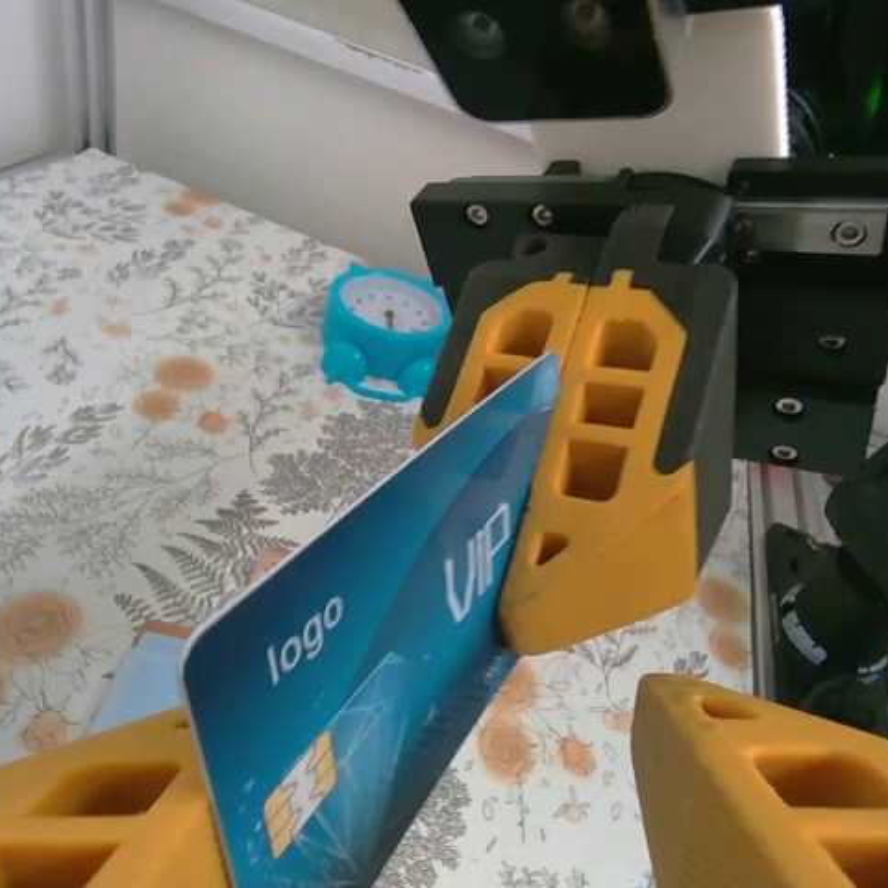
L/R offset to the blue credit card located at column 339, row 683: left 0.5 in
